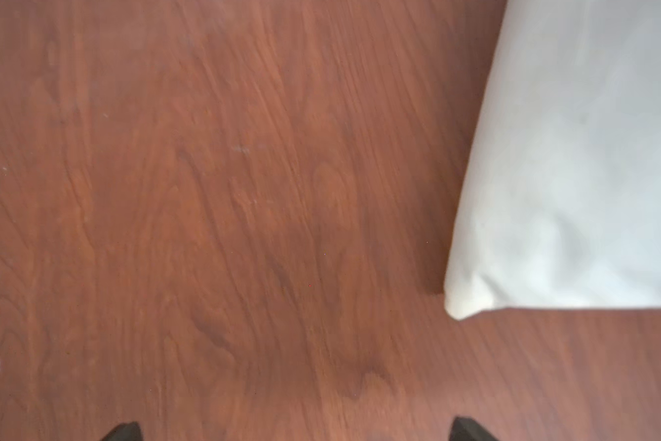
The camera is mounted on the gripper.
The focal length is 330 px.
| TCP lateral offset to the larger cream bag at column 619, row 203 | 12.2 cm right |
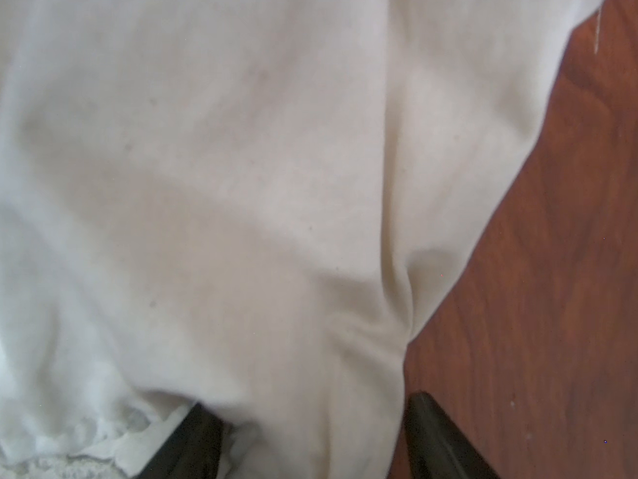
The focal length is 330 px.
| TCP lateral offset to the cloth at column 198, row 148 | 3.3 cm left |
